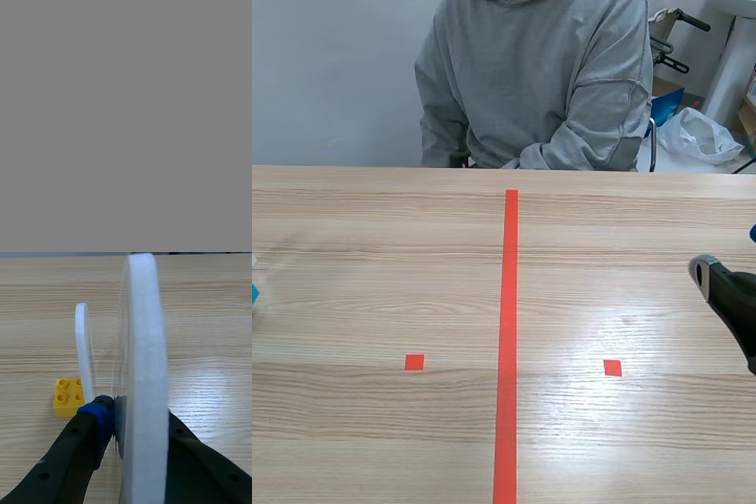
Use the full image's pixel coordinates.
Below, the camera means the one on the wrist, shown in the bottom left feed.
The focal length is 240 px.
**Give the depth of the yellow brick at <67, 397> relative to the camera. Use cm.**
Looks like 21.6 cm.

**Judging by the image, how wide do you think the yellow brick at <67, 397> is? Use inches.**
About 1.1 in.

